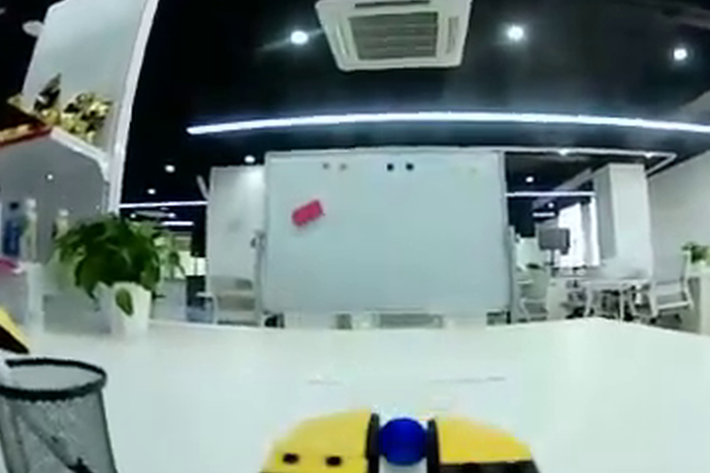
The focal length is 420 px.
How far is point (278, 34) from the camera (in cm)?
315.3
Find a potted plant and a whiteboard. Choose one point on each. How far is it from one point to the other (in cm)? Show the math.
Potted plant: at (110, 252), depth ≈ 81.3 cm
Whiteboard: at (411, 232), depth ≈ 147.8 cm
Difference in the image plane ≈ 72.0 cm
Depth difference = 147.8 - 81.3 = 66.5 cm
Total distance = √(difference in the image plane² + depth difference²) = √(72.0² + 66.5²) = 98.0 cm
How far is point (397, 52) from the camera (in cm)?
283.4
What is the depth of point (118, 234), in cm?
83.5
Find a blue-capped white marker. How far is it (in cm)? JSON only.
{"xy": [401, 438], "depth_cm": 10.3}
